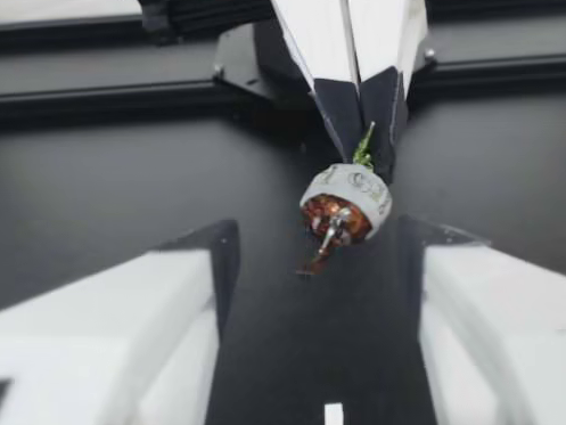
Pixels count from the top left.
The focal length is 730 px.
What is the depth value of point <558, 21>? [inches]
27.9

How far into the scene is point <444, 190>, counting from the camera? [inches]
20.3

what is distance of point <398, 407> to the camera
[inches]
14.9

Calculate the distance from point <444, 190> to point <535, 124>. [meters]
0.113

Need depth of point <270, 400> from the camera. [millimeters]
392

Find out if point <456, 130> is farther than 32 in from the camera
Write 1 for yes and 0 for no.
0

